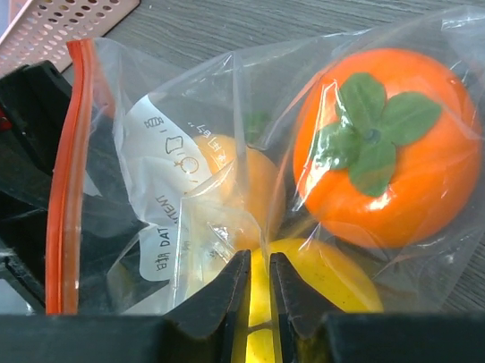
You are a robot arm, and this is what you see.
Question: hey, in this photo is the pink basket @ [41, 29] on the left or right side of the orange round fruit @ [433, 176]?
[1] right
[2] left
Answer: [2] left

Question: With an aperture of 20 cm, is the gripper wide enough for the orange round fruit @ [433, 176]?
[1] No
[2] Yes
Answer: [2] Yes

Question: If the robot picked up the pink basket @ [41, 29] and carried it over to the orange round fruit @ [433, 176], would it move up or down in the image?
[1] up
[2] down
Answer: [2] down

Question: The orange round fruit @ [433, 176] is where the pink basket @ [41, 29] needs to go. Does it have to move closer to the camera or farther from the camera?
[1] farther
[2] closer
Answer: [2] closer

